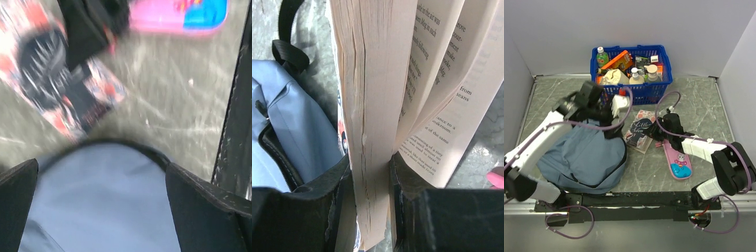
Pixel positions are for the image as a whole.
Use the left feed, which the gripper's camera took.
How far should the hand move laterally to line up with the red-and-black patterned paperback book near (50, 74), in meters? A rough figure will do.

0.09 m left

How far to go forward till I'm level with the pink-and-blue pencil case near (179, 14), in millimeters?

Around 307 mm

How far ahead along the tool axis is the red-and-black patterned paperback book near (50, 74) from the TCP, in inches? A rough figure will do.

Around 9 in

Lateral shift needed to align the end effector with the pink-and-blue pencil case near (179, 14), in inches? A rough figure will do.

5 in right

